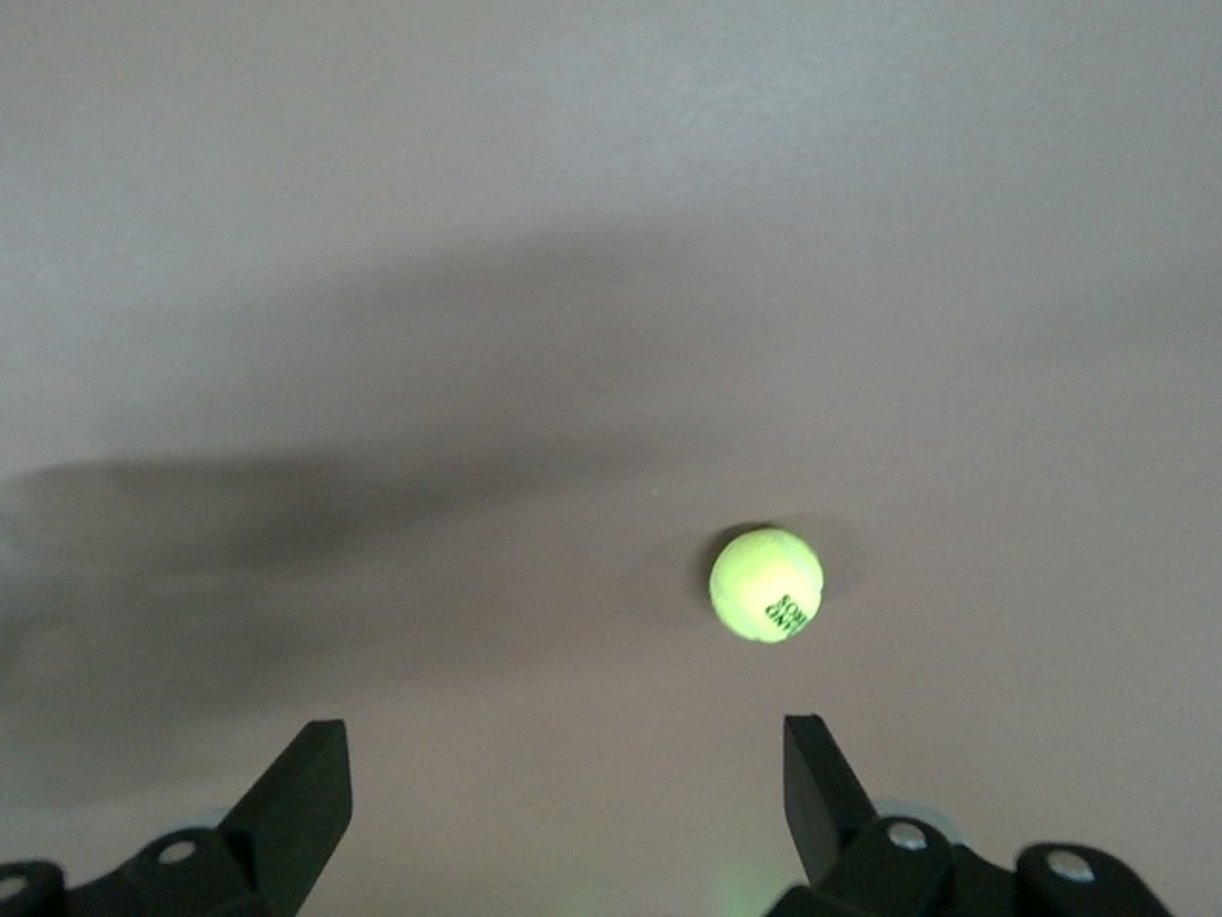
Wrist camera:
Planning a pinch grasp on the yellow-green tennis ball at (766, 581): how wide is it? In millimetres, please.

Best guess: 66 mm.

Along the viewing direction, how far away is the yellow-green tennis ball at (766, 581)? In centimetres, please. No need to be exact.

Roughly 44 cm from the viewpoint.

